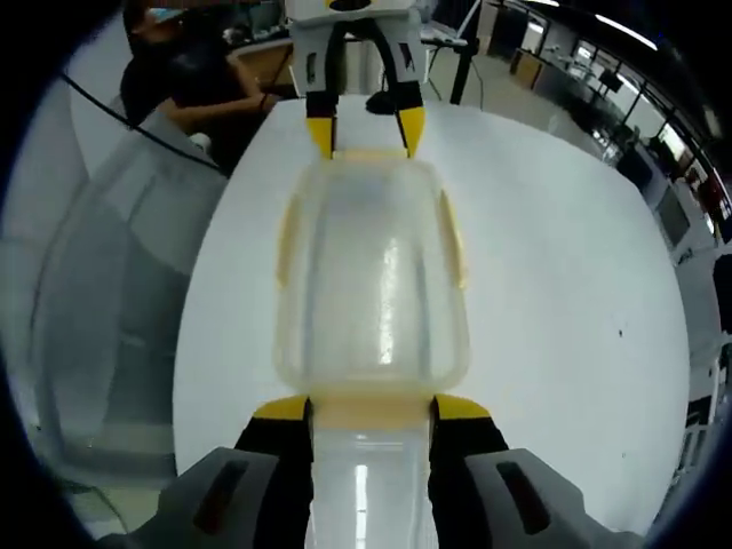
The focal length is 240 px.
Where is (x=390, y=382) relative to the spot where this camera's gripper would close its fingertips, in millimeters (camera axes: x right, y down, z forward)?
(6, 28, 59)

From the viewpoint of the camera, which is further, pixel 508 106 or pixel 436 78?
pixel 508 106

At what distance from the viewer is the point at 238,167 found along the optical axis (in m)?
0.299

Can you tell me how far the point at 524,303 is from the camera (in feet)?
0.741

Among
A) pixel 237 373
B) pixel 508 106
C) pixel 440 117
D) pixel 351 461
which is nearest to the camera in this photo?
pixel 351 461

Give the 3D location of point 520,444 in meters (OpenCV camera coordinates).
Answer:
(0.152, 0.163, 0.166)

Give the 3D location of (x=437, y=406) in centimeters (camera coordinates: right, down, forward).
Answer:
(2.9, 5.3, 9.1)

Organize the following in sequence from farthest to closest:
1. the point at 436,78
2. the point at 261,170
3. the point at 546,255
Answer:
the point at 436,78, the point at 261,170, the point at 546,255

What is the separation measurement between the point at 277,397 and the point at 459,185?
1.057 ft

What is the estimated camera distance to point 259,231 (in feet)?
0.825

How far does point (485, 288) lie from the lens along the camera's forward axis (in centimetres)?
23.2

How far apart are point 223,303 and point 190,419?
5.20 inches

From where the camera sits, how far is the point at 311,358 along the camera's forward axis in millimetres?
196

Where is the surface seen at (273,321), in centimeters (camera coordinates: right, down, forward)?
(-8.9, 3.8, 21.2)

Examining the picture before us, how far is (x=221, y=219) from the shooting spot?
0.849 feet

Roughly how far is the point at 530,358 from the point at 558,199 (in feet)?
0.942

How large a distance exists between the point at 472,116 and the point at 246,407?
606mm

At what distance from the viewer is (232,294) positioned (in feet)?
0.724

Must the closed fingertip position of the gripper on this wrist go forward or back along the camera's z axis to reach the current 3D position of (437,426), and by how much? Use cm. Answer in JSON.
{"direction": "back", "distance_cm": 4.9}

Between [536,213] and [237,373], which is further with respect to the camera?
[536,213]

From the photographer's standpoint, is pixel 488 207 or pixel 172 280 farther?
pixel 488 207

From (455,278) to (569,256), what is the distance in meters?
0.204

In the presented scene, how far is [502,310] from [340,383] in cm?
17.4

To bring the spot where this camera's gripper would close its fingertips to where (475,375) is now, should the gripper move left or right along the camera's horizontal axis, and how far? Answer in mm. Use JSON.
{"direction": "right", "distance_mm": 86}

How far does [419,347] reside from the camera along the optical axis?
19.1cm

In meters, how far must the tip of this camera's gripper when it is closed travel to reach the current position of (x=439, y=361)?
0.081

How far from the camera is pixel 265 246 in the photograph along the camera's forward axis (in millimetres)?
243
